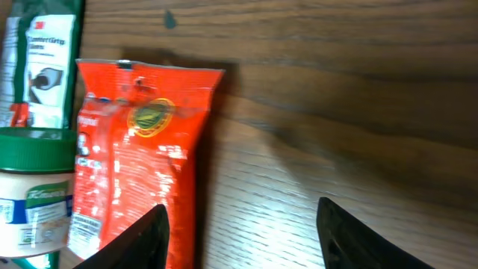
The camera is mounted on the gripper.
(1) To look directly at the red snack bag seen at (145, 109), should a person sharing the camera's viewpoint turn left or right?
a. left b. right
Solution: a
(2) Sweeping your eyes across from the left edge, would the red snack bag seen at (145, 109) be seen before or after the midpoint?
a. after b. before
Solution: b
